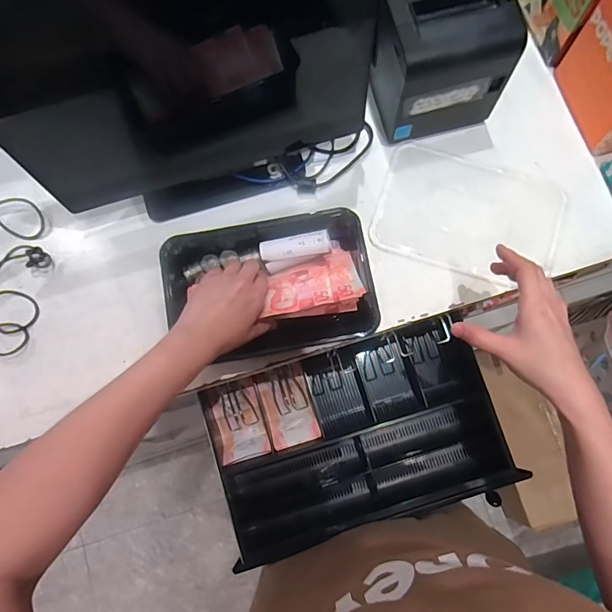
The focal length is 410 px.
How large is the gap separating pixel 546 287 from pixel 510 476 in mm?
267

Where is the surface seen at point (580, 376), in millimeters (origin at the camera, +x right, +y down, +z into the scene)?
(236, 61, 341)

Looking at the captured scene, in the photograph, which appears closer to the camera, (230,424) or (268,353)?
(268,353)

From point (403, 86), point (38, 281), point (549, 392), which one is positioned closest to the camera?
point (549, 392)

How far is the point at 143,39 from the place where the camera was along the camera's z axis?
0.54 metres

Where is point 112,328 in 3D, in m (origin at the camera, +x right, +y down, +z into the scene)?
(-0.234, 0.031, 0.513)

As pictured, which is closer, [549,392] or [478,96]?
[549,392]

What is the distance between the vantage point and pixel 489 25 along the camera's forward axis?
0.46 metres

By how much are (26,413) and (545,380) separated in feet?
1.82

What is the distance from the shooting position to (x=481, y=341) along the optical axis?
379mm

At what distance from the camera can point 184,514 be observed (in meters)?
1.20

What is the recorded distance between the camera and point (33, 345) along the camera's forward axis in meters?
0.51

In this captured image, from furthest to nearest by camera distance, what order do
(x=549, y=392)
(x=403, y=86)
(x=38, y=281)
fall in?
1. (x=38, y=281)
2. (x=403, y=86)
3. (x=549, y=392)

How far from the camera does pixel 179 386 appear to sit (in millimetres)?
362

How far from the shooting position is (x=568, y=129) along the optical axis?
0.56 m

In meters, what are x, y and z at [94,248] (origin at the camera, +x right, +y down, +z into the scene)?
(-0.265, -0.068, 0.544)

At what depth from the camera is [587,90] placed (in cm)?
53.5

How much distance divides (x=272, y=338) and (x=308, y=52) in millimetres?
411

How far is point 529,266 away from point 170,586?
4.250 ft

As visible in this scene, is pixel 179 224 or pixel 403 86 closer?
pixel 403 86

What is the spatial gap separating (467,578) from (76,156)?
24.74 inches

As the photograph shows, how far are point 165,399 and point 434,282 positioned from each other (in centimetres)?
34.3

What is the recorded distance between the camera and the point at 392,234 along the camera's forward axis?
1.769 ft
